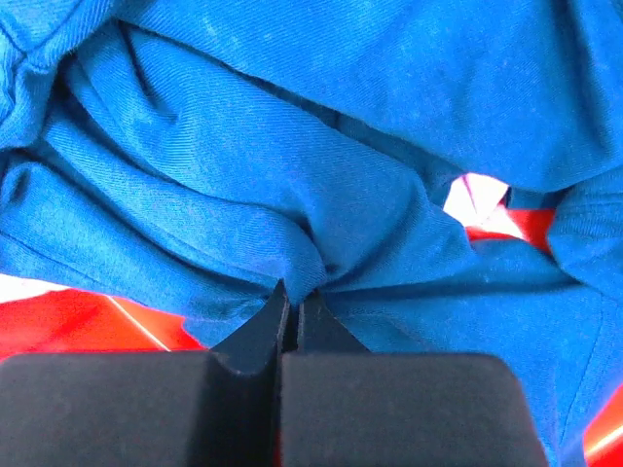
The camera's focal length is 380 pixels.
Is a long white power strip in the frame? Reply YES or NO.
NO.
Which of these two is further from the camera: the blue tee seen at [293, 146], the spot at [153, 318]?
The spot at [153, 318], I'd say.
